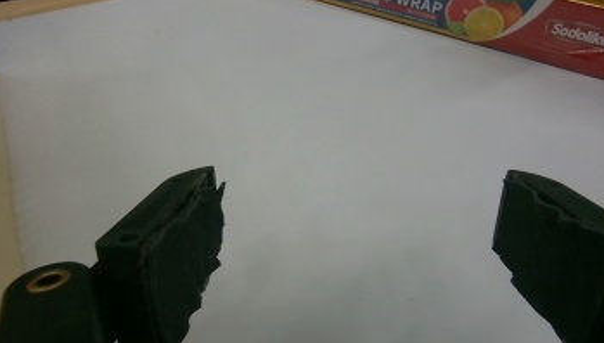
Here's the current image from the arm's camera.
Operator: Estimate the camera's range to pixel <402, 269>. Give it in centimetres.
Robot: Around 18.1 centimetres
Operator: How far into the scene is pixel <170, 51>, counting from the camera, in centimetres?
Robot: Around 31.6 centimetres
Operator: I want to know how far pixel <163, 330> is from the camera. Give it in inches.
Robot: Around 2.7 inches
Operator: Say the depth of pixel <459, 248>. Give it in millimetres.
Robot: Around 188 millimetres
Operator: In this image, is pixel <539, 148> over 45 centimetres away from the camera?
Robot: No
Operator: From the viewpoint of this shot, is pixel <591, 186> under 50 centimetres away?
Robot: Yes
